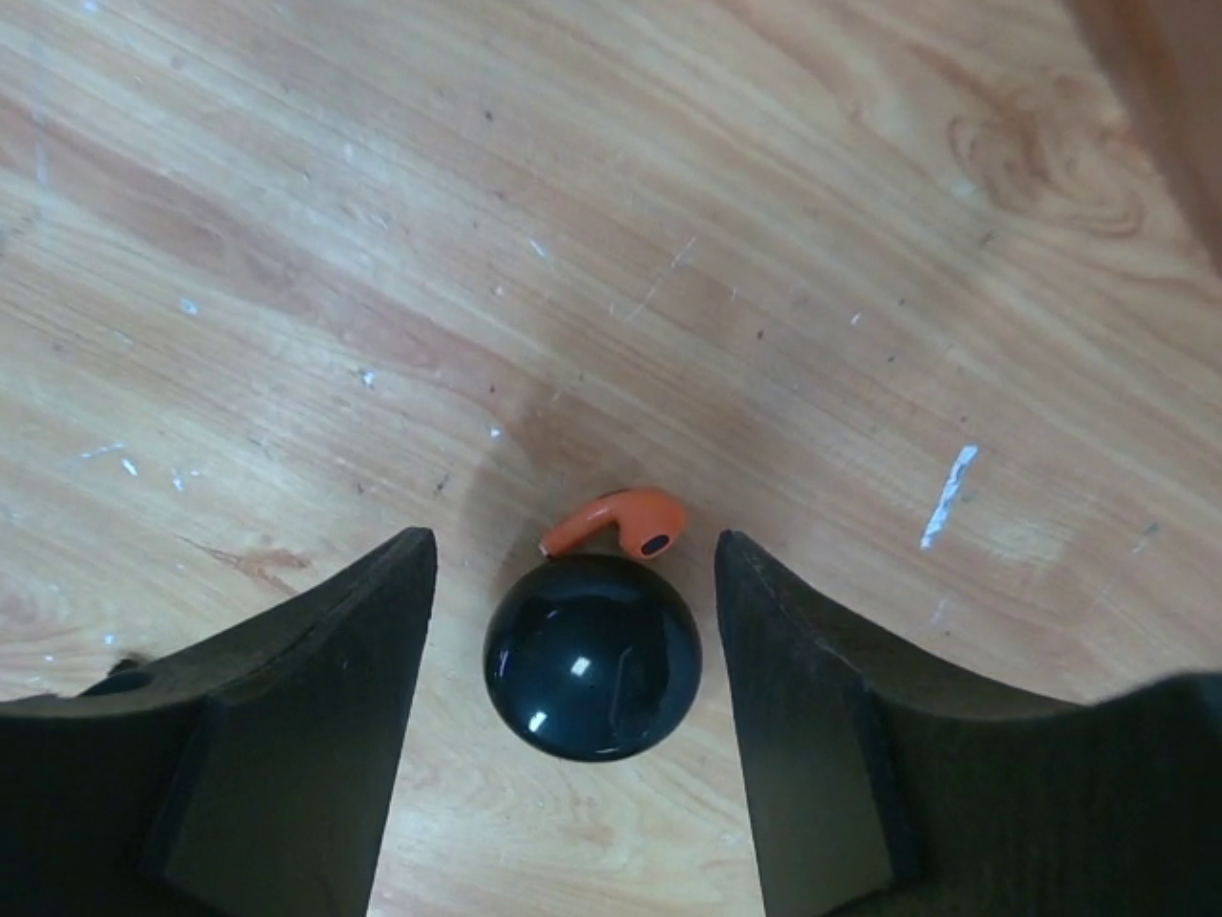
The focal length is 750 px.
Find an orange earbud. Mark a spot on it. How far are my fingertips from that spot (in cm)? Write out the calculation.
Where the fingertips would meet: pixel (573, 551), depth ≈ 14.9 cm
Orange earbud: pixel (646, 514), depth ≈ 15.9 cm
Forward = object depth - fingertip depth = 15.9 - 14.9 = 1.0 cm
Right of the fingertips ≈ 1.5 cm
Down from the fingertips ≈ -0.6 cm
Total distance = √(forward² + right² + down²) = √(1.0² + 1.5² + (-0.6)²) = 1.9 cm
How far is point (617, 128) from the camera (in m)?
0.147
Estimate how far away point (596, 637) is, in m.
0.158
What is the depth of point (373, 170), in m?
0.148
